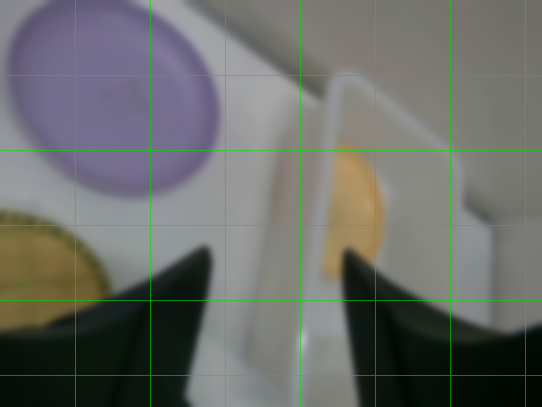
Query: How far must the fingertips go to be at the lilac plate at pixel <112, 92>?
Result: 0.313 m
